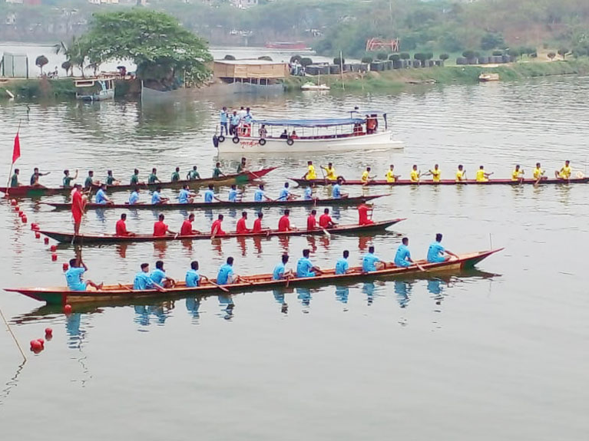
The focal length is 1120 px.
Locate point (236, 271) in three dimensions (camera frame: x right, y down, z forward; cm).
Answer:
(-201, 177, 3840)

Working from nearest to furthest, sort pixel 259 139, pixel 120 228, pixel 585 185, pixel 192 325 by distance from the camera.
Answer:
pixel 192 325
pixel 120 228
pixel 585 185
pixel 259 139

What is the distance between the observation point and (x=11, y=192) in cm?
5064

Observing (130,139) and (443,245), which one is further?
(130,139)

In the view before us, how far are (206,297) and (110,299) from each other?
3038 mm

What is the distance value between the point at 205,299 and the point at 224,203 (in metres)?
13.9

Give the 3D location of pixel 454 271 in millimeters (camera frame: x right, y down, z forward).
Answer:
(5476, 1729, 38158)

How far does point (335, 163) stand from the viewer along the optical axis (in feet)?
210

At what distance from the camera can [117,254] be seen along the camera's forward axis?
40619 millimetres

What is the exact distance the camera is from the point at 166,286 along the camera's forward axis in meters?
34.4

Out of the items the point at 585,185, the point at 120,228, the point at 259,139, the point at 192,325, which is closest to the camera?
the point at 192,325

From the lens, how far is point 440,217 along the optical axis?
158 feet

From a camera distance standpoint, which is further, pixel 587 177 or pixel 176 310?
pixel 587 177

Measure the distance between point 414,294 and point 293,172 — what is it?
81.5ft

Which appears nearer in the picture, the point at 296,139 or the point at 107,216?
the point at 107,216

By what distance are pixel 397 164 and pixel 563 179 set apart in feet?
37.2

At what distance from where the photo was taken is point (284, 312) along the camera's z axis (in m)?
34.0

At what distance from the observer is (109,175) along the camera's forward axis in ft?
170

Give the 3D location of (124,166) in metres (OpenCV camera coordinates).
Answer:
(-9.26, -2.92, 60.63)

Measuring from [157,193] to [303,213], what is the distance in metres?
6.35

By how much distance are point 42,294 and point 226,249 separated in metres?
9.88

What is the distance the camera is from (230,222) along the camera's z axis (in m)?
46.2

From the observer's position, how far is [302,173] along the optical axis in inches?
2367
